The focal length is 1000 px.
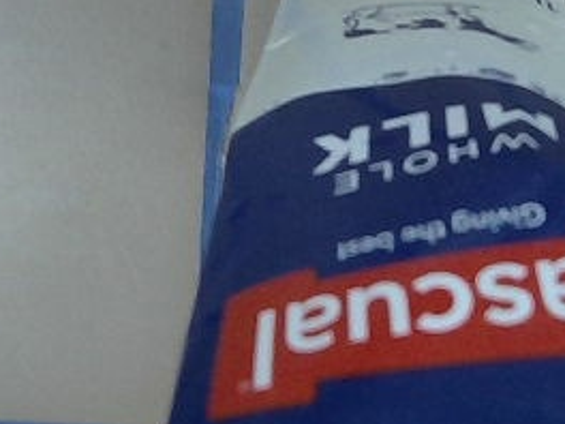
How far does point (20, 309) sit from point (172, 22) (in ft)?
0.386

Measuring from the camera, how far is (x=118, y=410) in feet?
1.230

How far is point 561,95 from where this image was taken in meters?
0.180

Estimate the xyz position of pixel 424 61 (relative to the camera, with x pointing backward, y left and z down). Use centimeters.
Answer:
(-19.3, -2.8, -3.0)

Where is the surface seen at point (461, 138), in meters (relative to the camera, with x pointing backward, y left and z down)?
(-0.162, -0.029, -0.012)

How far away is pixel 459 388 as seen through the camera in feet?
0.384

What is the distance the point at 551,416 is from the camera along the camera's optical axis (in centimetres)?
11.2

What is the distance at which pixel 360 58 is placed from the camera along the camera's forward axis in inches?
7.74

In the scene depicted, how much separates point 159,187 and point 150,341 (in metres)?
0.060

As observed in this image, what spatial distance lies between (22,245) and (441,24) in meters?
0.192

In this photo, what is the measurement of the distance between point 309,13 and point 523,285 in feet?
0.387

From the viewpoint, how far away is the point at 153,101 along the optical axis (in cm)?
32.8

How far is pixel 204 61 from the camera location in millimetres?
322

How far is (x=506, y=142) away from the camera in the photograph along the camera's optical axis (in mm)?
160

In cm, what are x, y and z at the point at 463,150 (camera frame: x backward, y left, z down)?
(-15.9, -2.9, -1.0)

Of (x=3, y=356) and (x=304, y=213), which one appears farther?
(x=3, y=356)

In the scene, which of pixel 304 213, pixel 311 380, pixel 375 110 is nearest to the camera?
pixel 311 380

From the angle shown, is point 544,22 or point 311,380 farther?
point 544,22

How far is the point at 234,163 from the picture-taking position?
6.86 inches

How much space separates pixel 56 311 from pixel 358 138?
21.8 cm

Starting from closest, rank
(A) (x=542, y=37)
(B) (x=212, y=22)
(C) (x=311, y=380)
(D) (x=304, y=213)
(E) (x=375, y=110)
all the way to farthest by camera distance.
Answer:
1. (C) (x=311, y=380)
2. (D) (x=304, y=213)
3. (E) (x=375, y=110)
4. (A) (x=542, y=37)
5. (B) (x=212, y=22)

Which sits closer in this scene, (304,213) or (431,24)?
(304,213)
